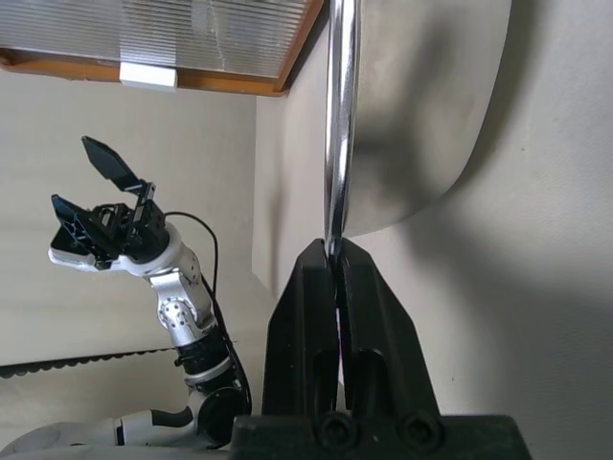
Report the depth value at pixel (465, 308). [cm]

15.1

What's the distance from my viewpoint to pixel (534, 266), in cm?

12.0

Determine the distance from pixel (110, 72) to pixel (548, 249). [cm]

47.2

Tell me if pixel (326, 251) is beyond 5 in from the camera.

No.

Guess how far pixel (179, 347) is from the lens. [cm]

44.6

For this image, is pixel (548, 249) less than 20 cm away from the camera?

Yes.

